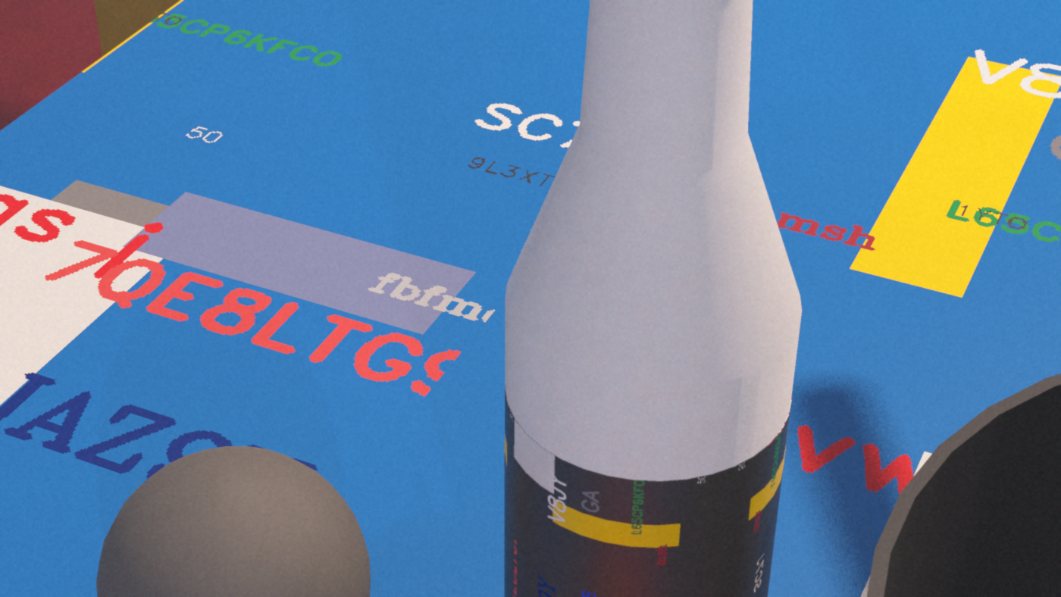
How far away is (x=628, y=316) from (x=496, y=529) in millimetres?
185

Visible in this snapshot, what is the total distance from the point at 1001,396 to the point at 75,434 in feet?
0.93

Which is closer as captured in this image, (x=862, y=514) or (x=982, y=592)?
(x=982, y=592)

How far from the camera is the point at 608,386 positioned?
0.34 metres

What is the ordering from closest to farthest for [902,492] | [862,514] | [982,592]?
[902,492]
[982,592]
[862,514]

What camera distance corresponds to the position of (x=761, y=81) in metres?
0.72

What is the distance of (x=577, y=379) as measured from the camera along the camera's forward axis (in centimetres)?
34.7

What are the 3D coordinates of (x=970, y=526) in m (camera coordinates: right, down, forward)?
(0.094, 0.049, 0.388)

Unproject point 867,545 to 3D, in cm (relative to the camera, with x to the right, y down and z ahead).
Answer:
(9.5, 6.9, 50.7)

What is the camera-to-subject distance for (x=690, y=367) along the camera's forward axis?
34.2 centimetres

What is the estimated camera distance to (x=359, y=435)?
0.54 m

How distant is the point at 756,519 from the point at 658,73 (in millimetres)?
105

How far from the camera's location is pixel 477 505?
1.702ft

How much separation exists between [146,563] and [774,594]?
0.566 ft

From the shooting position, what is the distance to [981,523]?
0.39m

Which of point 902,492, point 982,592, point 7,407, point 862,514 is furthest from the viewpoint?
point 7,407

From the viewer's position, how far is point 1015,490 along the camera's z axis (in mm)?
393

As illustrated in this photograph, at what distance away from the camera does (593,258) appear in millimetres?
339

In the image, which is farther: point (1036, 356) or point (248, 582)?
point (1036, 356)

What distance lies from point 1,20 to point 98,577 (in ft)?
7.76

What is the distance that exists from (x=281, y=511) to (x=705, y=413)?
123 mm

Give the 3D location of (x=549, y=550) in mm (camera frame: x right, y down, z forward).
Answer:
(4, 53, 378)
